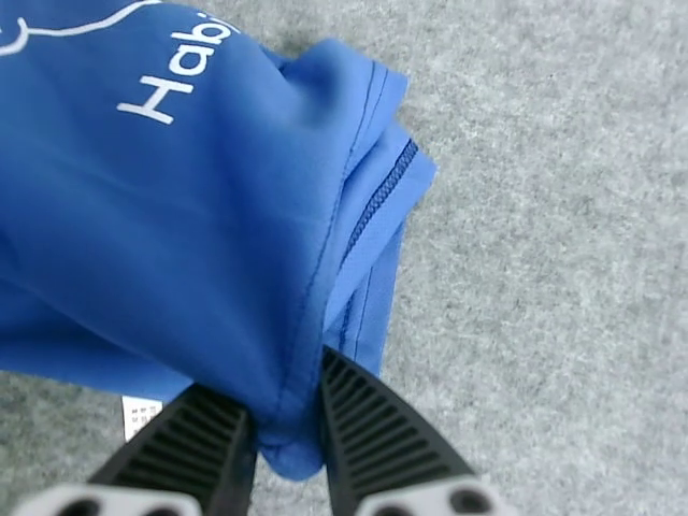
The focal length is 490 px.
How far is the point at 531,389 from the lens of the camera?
19.6 cm

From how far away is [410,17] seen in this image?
0.214 meters

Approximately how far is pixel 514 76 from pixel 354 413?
17.5 centimetres

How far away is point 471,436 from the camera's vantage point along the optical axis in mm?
191

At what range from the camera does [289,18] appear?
210 mm

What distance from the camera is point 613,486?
193 millimetres

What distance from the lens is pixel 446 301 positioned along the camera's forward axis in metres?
0.198

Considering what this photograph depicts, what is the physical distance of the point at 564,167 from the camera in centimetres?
21.1

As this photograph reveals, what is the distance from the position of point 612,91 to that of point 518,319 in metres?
0.112

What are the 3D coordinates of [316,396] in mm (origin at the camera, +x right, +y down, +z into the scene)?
(-5, 32, 109)

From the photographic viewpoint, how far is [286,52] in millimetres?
207

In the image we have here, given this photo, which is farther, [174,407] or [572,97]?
[572,97]

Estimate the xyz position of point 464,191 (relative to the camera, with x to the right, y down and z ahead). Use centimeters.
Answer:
(5.4, -2.5, 20.5)

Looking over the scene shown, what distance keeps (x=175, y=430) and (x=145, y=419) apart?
10.3 cm

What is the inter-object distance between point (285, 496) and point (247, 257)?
11.2 cm

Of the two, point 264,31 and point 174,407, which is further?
point 264,31

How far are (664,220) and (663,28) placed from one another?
0.305 feet

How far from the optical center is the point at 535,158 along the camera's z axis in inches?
8.27

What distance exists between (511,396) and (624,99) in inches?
5.52

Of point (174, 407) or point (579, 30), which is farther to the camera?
point (579, 30)

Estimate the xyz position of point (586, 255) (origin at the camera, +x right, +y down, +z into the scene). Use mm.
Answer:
(105, 1, 206)
